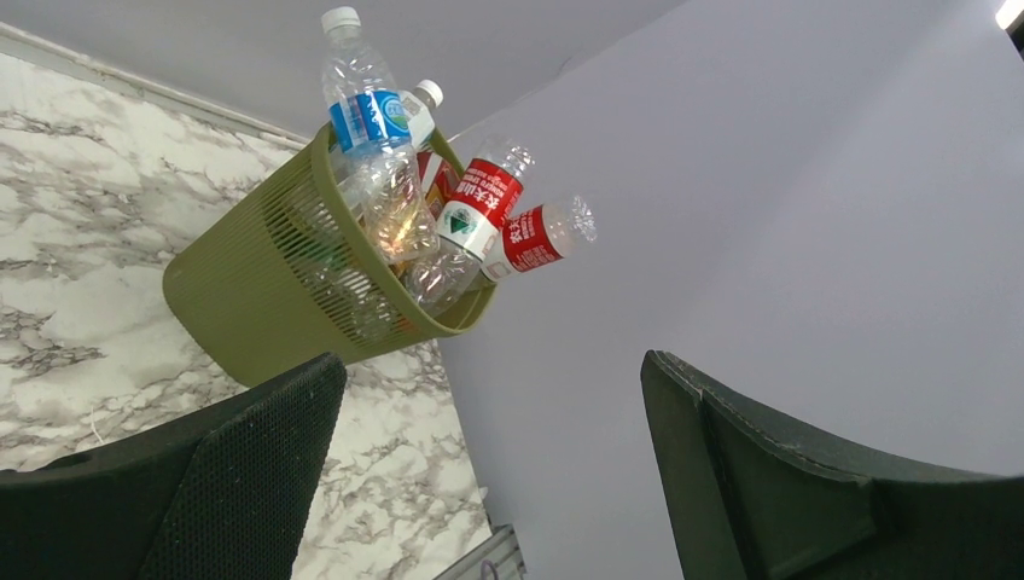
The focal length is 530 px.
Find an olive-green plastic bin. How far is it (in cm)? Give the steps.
Pixel: (283, 289)
Edge pixels: (243, 199), (379, 353)
Size in the image = √((379 − 243)² + (353 − 199)²) = 205 px
True size ≈ 20.3 cm
Distance from the camera = focal length × true size ÷ size in the image = 530 × 20.3 ÷ 205 = 52.5 cm
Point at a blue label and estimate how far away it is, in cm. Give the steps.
Pixel: (378, 105)
Edge pixels: (377, 91), (385, 139)
Size in the image = √((385 − 377)² + (139 − 91)²) = 49 px
True size ≈ 4.1 cm
Distance from the camera = focal length × true size ÷ size in the image = 530 × 4.1 ÷ 49 = 44.3 cm
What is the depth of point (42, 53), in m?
0.566
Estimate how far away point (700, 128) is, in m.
0.835
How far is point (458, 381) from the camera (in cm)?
102.8
